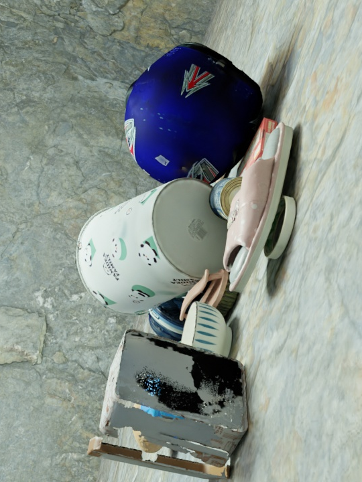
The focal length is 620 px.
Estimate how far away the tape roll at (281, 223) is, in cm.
82.3
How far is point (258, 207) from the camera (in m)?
0.83
